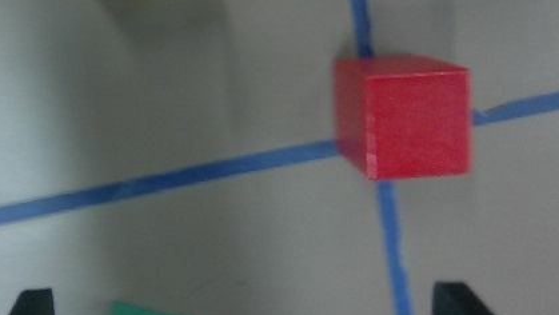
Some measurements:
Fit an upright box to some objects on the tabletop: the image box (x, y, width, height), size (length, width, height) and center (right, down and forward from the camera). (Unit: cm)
1. red cube: [335, 56, 136, 124], [5.7, 5.6, 4.7], [6.0, -2.5, 33.5] cm

